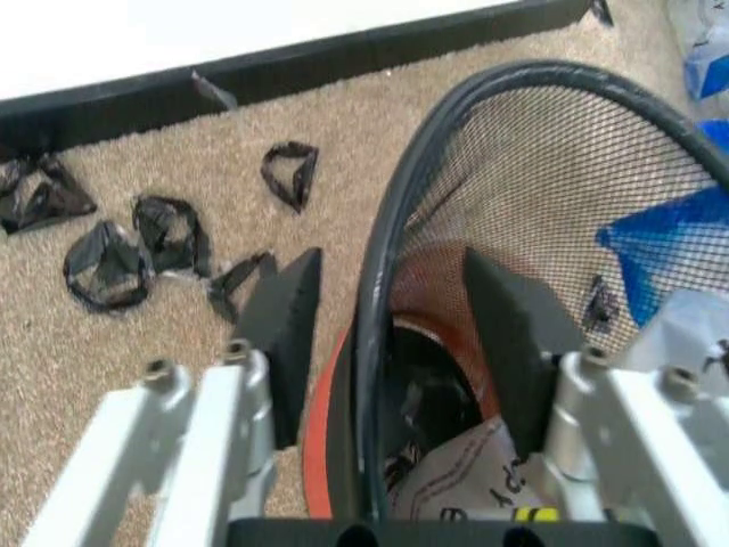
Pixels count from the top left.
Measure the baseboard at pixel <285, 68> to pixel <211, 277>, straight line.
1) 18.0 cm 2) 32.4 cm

1)

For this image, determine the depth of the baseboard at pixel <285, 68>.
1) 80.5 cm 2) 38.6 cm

2)

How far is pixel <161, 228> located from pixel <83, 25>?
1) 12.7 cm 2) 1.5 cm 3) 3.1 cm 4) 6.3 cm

1)

